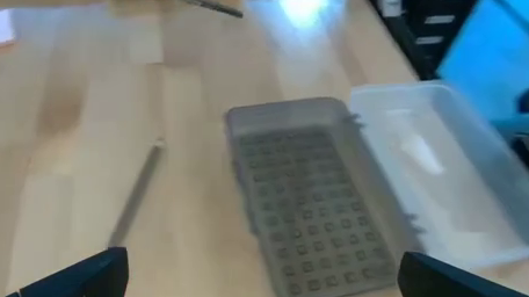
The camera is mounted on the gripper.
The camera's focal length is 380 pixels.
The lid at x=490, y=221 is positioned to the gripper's right.
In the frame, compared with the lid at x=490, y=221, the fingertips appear lower.
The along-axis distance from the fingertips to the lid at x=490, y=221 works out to 248 millimetres.
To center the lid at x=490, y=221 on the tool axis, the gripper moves 247 millimetres to the right and 88 millimetres down.
